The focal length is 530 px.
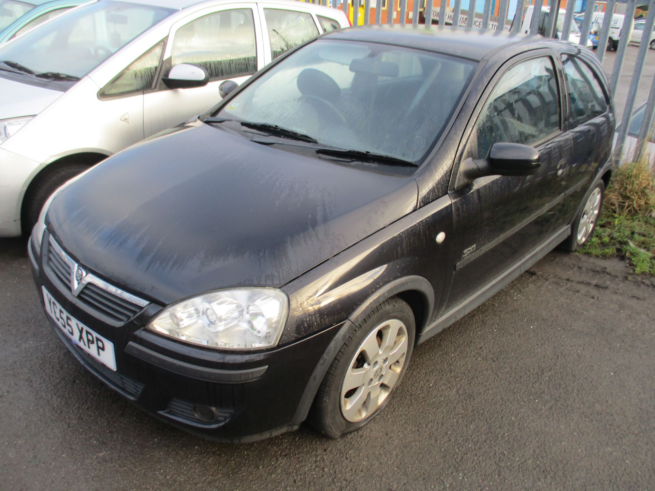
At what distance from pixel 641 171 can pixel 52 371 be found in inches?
195

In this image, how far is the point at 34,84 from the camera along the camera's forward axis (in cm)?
371

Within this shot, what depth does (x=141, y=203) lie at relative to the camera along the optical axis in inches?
89.7

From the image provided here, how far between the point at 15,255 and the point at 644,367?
4012 mm

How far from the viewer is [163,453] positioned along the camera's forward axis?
7.24 ft

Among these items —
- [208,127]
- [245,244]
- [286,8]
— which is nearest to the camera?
[245,244]

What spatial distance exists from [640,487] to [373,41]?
2.58 meters

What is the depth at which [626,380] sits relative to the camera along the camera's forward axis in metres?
2.89

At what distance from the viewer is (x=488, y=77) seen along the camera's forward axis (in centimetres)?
267

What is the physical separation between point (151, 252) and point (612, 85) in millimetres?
4444

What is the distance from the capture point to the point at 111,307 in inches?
77.4

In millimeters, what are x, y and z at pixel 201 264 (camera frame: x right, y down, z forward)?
(-457, 69, 1937)

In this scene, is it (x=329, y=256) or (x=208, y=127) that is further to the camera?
(x=208, y=127)

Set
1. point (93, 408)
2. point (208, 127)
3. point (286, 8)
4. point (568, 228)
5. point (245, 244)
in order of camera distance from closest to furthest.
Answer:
point (245, 244) → point (93, 408) → point (208, 127) → point (568, 228) → point (286, 8)

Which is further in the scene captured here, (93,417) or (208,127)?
(208,127)

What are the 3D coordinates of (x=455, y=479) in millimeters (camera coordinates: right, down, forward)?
(527, 964, 2203)

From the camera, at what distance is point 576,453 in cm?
237

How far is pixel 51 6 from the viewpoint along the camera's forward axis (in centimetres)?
694

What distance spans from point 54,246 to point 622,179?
4.75m

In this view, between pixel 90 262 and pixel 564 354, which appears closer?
pixel 90 262

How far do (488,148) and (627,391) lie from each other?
4.84ft

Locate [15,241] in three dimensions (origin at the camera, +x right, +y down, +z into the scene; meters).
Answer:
(-2.23, -0.03, 3.82)

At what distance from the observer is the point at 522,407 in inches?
103
